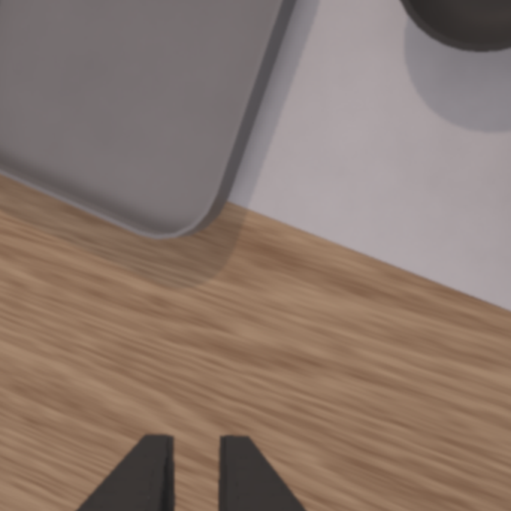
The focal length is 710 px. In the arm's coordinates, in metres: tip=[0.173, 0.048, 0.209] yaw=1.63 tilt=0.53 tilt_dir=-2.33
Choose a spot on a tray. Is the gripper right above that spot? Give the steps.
Tray: at (117, 99)
Spot straight below the gripper: (381, 311)
Offset right in the image ≈ -0.143 m
Offset up in the image ≈ 0.103 m
Image right, in the arm's axes = (cos(yaw), sin(yaw)) = (cos(1.63), sin(1.63)) = (-0.059, 0.998)
Image up, in the arm's axes = (-sin(yaw), cos(yaw)) = (-0.998, -0.059)
Move = offset right × image right + offset up × image up = -0.143 × (-0.059, 0.998) + 0.103 × (-0.998, -0.059) = (-0.094, -0.149) m
New position = tip + move = (0.173, 0.048) + (-0.094, -0.149) = (0.079, -0.101) m
Distance to move = √((-0.094)² + (-0.149)²) = 0.176 m
Lined up (within 0.02 m)? 0.176 ≥ 0.02, so no
